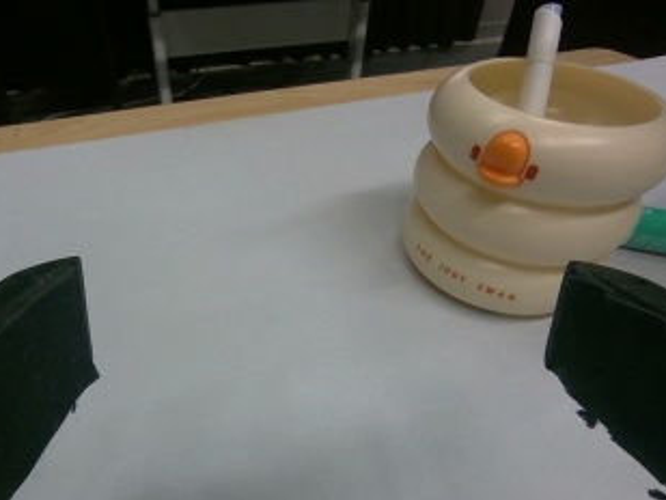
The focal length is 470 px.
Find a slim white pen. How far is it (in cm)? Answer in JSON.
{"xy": [535, 78], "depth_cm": 21.7}
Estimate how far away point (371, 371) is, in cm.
20.9
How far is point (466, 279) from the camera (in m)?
0.223
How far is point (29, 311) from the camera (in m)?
0.069
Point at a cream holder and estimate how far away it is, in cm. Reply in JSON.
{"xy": [531, 182], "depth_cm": 18.2}
